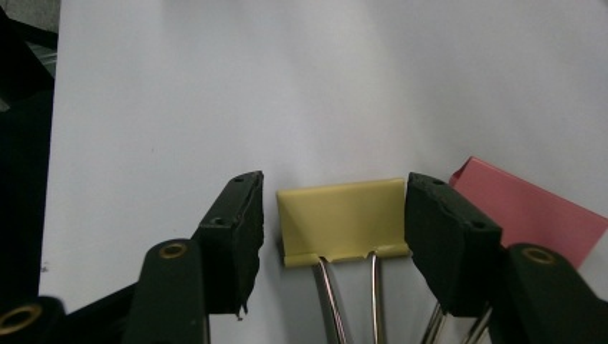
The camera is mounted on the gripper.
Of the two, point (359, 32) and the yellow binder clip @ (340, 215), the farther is point (359, 32).
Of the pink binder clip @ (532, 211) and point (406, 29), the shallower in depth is the pink binder clip @ (532, 211).
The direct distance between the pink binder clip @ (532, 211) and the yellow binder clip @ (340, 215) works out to 59 mm.
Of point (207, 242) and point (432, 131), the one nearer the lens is point (207, 242).
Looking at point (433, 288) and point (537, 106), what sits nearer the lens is point (433, 288).
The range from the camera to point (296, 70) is 144 mm.
